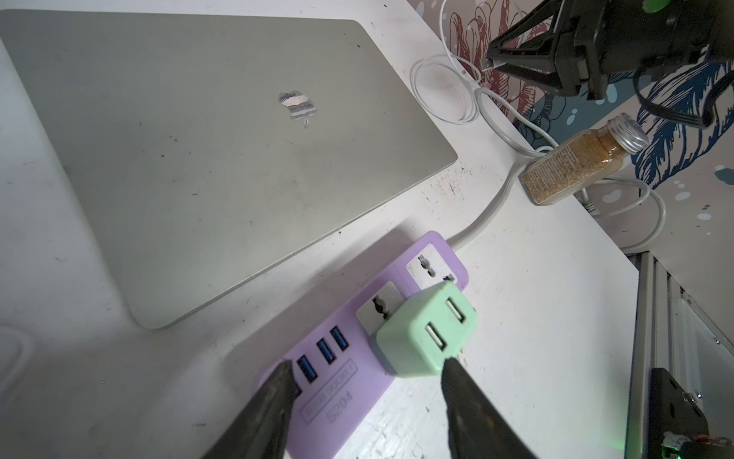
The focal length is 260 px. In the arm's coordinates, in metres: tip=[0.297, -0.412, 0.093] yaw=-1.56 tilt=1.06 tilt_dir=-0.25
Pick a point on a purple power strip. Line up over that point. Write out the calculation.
Purple power strip: at (335, 400)
Where the gripper would land: (327, 374)
Error right in the image ≈ 0.005 m
Error up in the image ≈ -0.010 m
Image right, in the arm's axes = (cos(yaw), sin(yaw)) = (cos(-1.56), sin(-1.56)) = (0.011, -1.000)
Image up, in the arm's axes = (-sin(yaw), cos(yaw)) = (1.000, 0.011)
Move = error right × image right + error up × image up = 0.005 × (0.011, -1.000) + (-0.010) × (1.000, 0.011) = (-0.010, -0.005) m
Target = tip + move = (0.297, -0.412) + (-0.010, -0.005) = (0.287, -0.417) m
Distance to move = √((-0.010)² + (-0.005)²) = 0.011 m
Lined up to begin with (within 0.02 m)? 0.011 < 0.02, so yes
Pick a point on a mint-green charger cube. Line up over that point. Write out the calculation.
Mint-green charger cube: at (424, 333)
Where the gripper would land: (327, 374)
Error right in the image ≈ 0.030 m
Error up in the image ≈ 0.015 m
Image right, in the arm's axes = (cos(yaw), sin(yaw)) = (cos(-1.56), sin(-1.56)) = (0.011, -1.000)
Image up, in the arm's axes = (-sin(yaw), cos(yaw)) = (1.000, 0.011)
Move = error right × image right + error up × image up = 0.030 × (0.011, -1.000) + 0.015 × (1.000, 0.011) = (0.015, -0.030) m
Target = tip + move = (0.297, -0.412) + (0.015, -0.030) = (0.312, -0.442) m
Distance to move = √(0.015² + (-0.030)²) = 0.034 m
Lined up to begin with (within 0.02 m)? 0.034 ≥ 0.02, so no
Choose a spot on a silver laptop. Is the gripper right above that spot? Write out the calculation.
Silver laptop: at (233, 132)
Where the gripper would land: (327, 374)
Error right in the image ≈ -0.077 m
Error up in the image ≈ 0.144 m
Image right, in the arm's axes = (cos(yaw), sin(yaw)) = (cos(-1.56), sin(-1.56)) = (0.011, -1.000)
Image up, in the arm's axes = (-sin(yaw), cos(yaw)) = (1.000, 0.011)
Move = error right × image right + error up × image up = -0.077 × (0.011, -1.000) + 0.144 × (1.000, 0.011) = (0.143, 0.079) m
Target = tip + move = (0.297, -0.412) + (0.143, 0.079) = (0.440, -0.333) m
Distance to move = √(0.143² + 0.079²) = 0.163 m
Lined up (within 0.02 m)? 0.163 ≥ 0.02, so no
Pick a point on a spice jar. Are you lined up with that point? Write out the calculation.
Spice jar: at (590, 157)
Where the gripper would land: (327, 374)
Error right in the image ≈ 0.271 m
Error up in the image ≈ 0.201 m
Image right, in the arm's axes = (cos(yaw), sin(yaw)) = (cos(-1.56), sin(-1.56)) = (0.011, -1.000)
Image up, in the arm's axes = (-sin(yaw), cos(yaw)) = (1.000, 0.011)
Move = error right × image right + error up × image up = 0.271 × (0.011, -1.000) + 0.201 × (1.000, 0.011) = (0.204, -0.269) m
Target = tip + move = (0.297, -0.412) + (0.204, -0.269) = (0.501, -0.681) m
Distance to move = √(0.204² + (-0.269)²) = 0.338 m
Lined up (within 0.02 m)? 0.338 ≥ 0.02, so no
